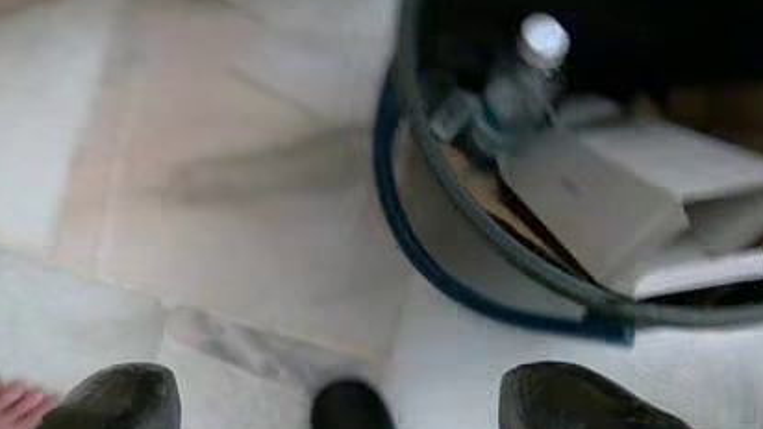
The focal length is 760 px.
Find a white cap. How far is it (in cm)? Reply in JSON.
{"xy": [545, 39], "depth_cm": 52.2}
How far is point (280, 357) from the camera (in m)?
0.63
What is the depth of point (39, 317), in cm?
64.7
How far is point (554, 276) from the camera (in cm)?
37.7
